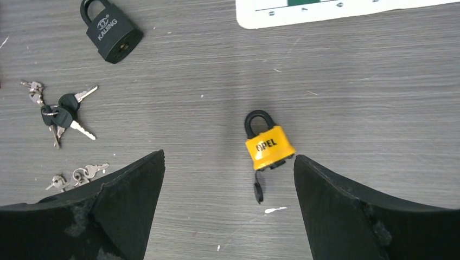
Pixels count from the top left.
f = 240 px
Pulling the black padlock to centre it in the picture: is the leading edge its left or right side?
1) left 2) right
2
Suppose a fan blew on the black padlock from the side that faces the centre of the picture. Which way would it get pushed, right or left?
1) right 2) left
2
Splitting the image down the middle, would the right piece hold more or less of the small silver key at (96, 168) than the left piece?
1) less 2) more
1
